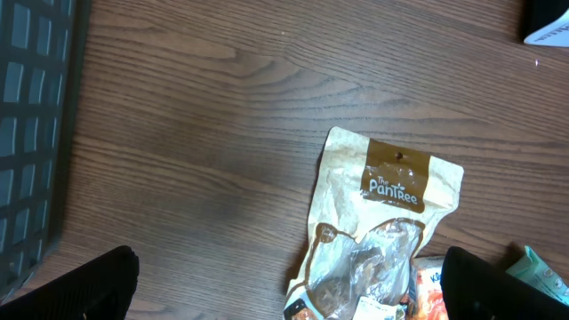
The beige snack pouch at 388,190 is located 22 cm from the end effector's fingertips.
Straight-line range from the fingertips to the teal packet at 530,269: 36 cm.
